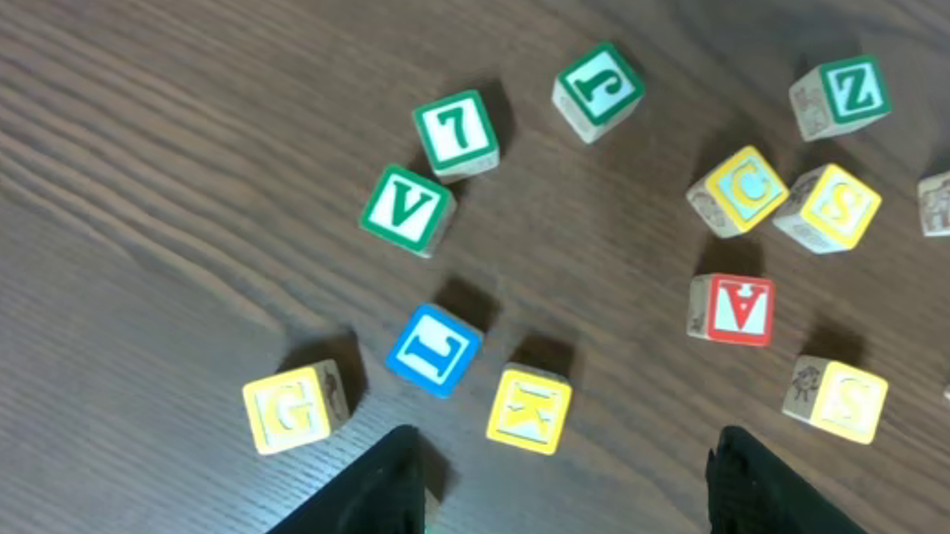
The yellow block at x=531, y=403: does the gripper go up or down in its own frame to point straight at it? Down
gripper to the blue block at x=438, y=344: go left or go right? Left
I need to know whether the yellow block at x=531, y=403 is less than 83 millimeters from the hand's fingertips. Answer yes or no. No
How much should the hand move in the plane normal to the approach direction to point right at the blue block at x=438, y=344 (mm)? Left 52 millimeters, down 73 millimeters
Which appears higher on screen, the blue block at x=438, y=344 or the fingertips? The blue block at x=438, y=344
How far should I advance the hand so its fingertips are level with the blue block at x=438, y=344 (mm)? 136 millimeters
